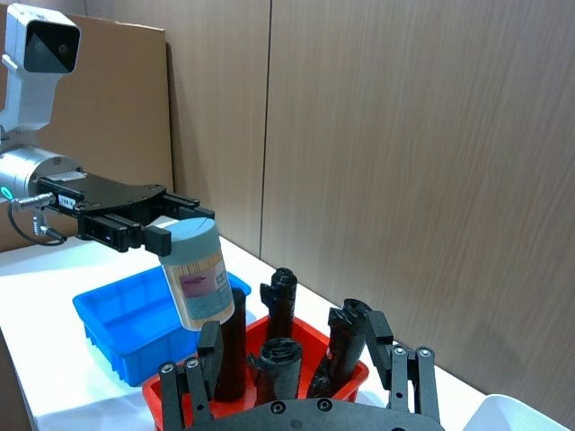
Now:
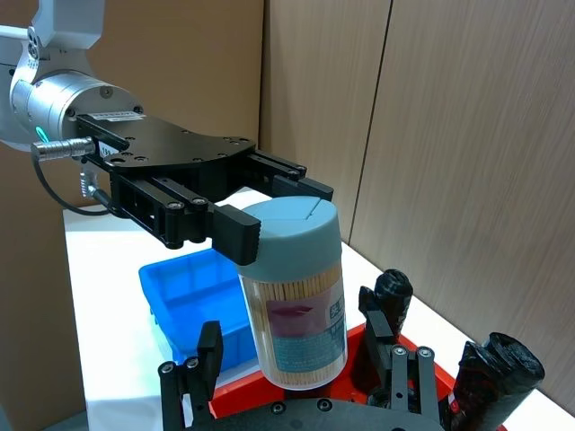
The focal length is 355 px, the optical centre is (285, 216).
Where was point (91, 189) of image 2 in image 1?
[43, 228]
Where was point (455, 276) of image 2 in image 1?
[339, 270]
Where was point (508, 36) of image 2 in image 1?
[346, 96]
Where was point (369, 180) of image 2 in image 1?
[269, 203]
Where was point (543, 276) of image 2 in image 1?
[390, 260]
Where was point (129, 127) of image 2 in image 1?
[78, 183]
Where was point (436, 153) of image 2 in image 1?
[313, 178]
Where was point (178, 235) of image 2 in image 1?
[124, 245]
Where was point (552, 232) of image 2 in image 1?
[391, 228]
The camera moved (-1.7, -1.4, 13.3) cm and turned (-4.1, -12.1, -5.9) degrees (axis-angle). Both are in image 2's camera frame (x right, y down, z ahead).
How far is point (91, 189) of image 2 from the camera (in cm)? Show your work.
Same point in image 1: (43, 228)
Lens distortion: small
Corrected for the turn = (43, 228) rotated by (4.1, 12.1, 5.9) degrees = (141, 184)
Disparity in x = 141 - 91 = 50 px
Pixels from centre = 141 - 285 = -144 px
Depth = (focal length × move right - pixels from centre × move ahead) / disparity = (355 × (-1.7) - (-144) × 13.3) / 50 = (-603.5 - (-1915.2)) / 50 = 1311.7 / 50 = 26.2 cm
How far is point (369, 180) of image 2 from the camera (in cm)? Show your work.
Same point in image 1: (269, 203)
Lens distortion: small
Corrected for the turn = (269, 203) rotated by (4.1, 12.1, 5.9) degrees = (347, 179)
Disparity in x = 347 - 369 = -22 px
Pixels from centre = 347 - 285 = 62 px
Depth = (focal length × move right - pixels from centre × move ahead) / disparity = (355 × (-1.7) - 62 × 13.3) / (-22) = (-603.5 - 824.6) / (-22) = -1428.1 / (-22) = 64.9 cm
